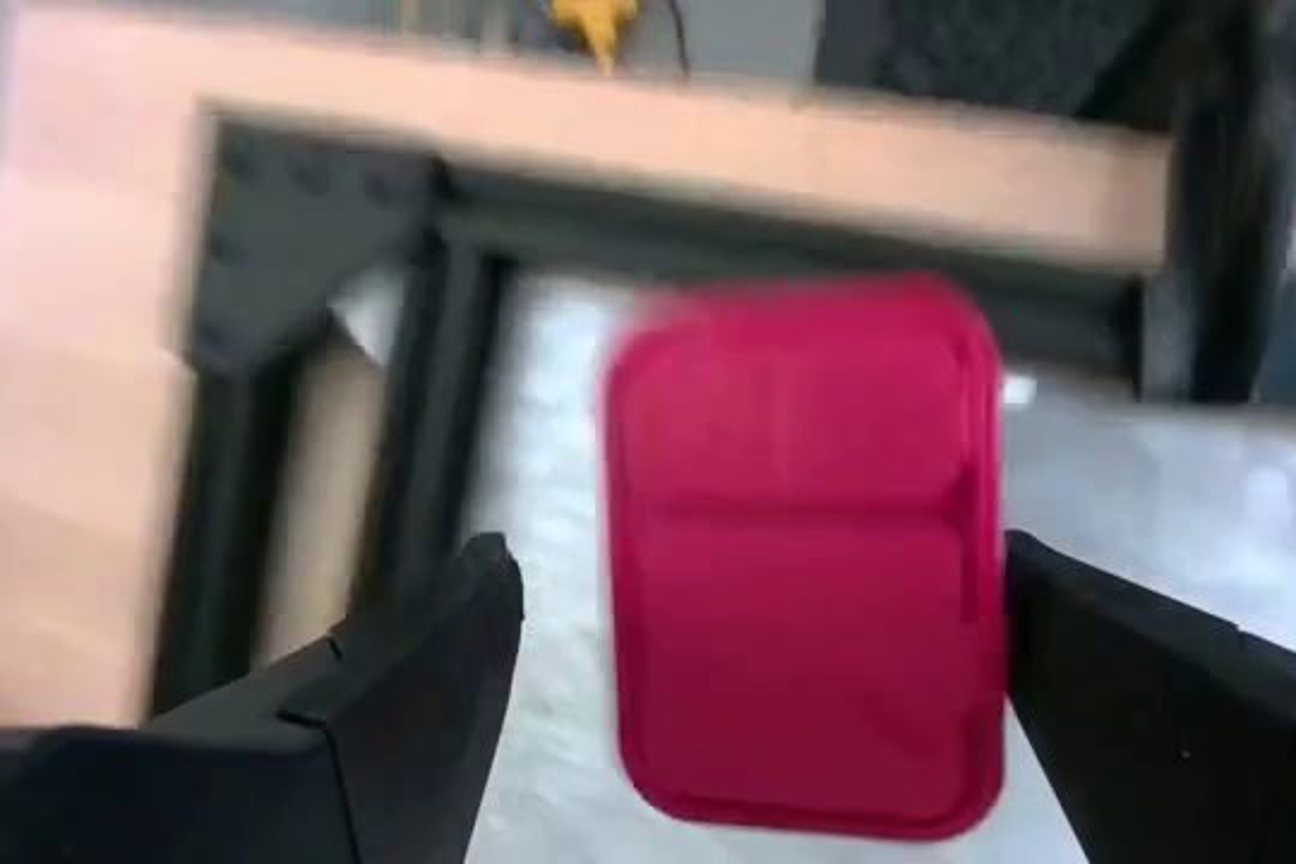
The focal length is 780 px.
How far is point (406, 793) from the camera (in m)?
0.071
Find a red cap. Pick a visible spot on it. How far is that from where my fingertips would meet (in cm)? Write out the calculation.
Where the fingertips would meet: pixel (750, 576), depth ≈ 11.0 cm
Red cap: pixel (810, 553), depth ≈ 9.3 cm
Forward = object depth - fingertip depth = 9.3 - 11.0 = -1.7 cm
Right of the fingertips ≈ 0.6 cm
Down from the fingertips ≈ -0.6 cm
Straight-line distance = √(forward² + right² + down²) = √((-1.7)² + 0.6² + (-0.6)²) = 1.9 cm
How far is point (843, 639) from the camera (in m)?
0.093
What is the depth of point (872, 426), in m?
0.090
